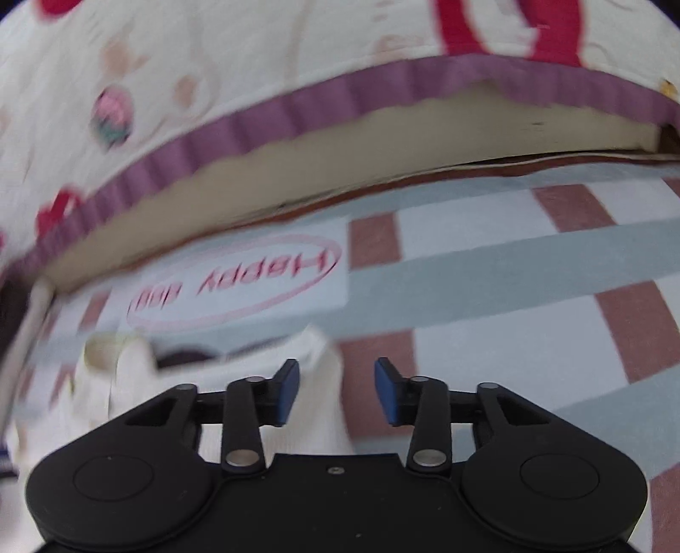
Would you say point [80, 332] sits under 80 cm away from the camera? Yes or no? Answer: yes
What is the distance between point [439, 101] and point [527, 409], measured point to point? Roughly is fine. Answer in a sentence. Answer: It's about 28 cm.
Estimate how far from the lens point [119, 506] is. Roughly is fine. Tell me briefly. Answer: 3 cm from the camera.
